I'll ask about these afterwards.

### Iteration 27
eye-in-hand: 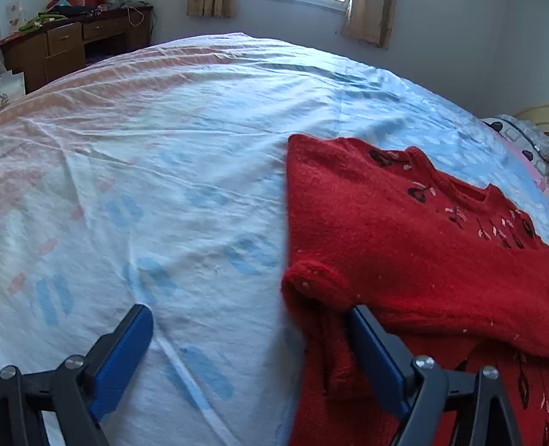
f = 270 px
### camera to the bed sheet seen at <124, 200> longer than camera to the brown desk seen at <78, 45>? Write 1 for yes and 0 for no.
0

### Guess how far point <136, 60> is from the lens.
around 39.7 centimeters


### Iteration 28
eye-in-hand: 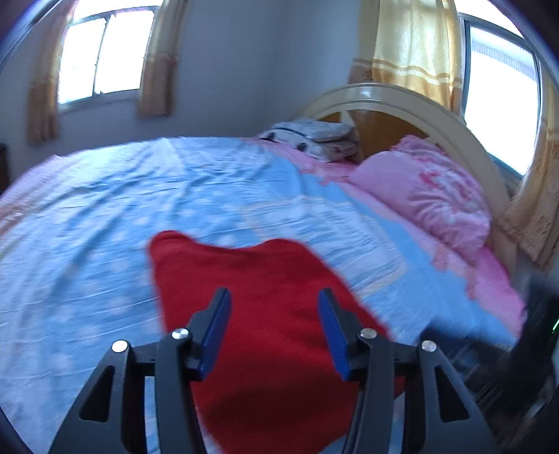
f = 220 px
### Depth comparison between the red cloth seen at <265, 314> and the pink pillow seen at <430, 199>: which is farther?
the pink pillow

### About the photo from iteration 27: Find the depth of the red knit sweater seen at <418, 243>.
around 14.8 centimeters

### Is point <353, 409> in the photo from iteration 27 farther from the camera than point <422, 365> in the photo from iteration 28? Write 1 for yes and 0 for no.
1

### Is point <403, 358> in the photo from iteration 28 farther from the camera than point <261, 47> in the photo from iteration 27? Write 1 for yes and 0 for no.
0

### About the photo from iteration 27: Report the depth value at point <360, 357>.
around 9.4 centimeters

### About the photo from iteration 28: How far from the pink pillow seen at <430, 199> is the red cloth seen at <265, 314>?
around 62.9 centimeters

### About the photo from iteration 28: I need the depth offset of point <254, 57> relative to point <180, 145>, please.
around 62.9 centimeters

